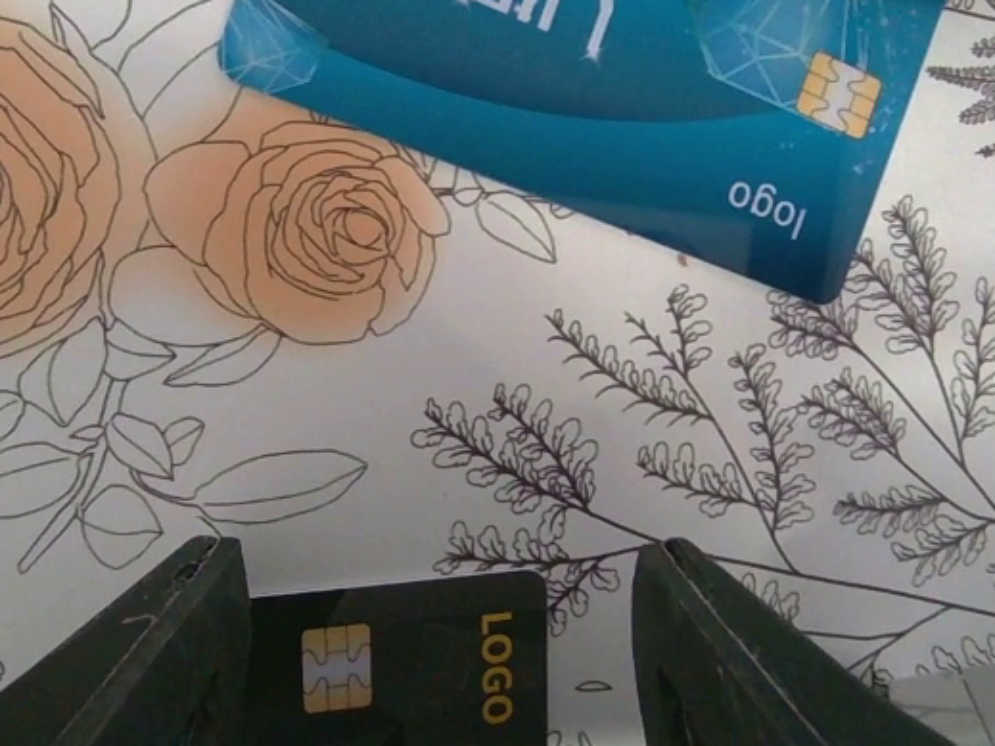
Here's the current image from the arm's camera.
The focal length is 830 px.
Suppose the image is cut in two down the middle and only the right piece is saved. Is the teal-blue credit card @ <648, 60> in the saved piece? Yes
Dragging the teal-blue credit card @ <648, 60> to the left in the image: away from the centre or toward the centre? Toward the centre
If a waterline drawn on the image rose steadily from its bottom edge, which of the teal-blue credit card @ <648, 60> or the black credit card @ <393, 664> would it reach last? The teal-blue credit card
